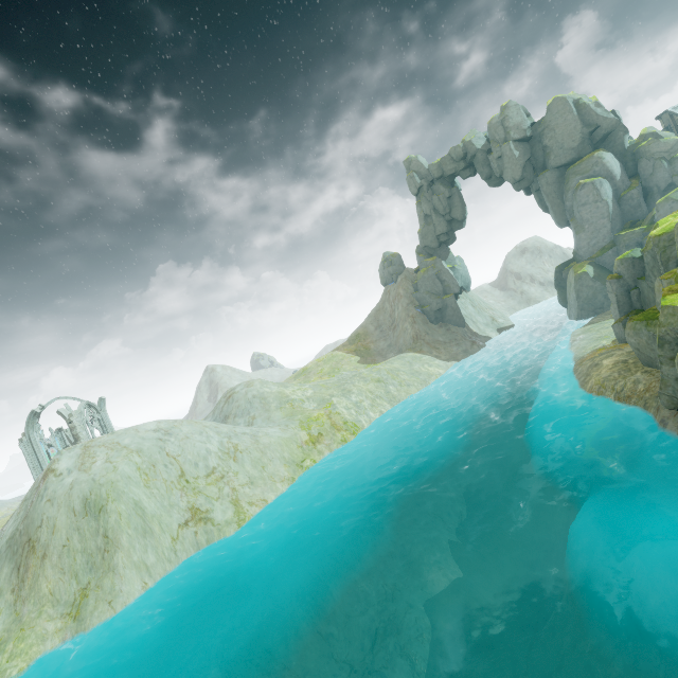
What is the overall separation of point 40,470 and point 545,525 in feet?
178

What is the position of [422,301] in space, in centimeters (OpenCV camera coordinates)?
(1249, -565, 5091)

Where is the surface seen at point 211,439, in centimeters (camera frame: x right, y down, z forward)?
(-978, 767, 2598)

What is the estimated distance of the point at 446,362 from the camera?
43.4 metres

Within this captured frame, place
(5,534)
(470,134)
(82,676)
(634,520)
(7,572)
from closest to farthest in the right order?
(634,520)
(82,676)
(7,572)
(5,534)
(470,134)

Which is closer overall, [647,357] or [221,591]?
[647,357]

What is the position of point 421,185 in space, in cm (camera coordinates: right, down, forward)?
(1269, -2366, 5241)

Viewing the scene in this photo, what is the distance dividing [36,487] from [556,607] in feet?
96.7

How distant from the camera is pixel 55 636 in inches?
672

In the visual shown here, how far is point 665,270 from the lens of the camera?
17172mm

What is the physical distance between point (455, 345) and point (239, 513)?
34452mm

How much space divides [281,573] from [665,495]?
59.4 ft

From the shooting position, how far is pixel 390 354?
50.3 m

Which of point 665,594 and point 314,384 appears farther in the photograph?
point 314,384

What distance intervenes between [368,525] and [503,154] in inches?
1794

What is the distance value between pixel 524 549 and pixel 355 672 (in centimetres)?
1281

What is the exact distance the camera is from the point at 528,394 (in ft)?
114

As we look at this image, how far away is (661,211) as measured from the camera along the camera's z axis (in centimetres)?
3225

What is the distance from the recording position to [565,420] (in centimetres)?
2116

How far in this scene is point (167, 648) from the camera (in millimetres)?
16734

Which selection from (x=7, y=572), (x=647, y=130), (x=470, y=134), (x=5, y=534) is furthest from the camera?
(x=470, y=134)

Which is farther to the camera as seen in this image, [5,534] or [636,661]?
[5,534]

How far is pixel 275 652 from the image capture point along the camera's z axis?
16.0 m
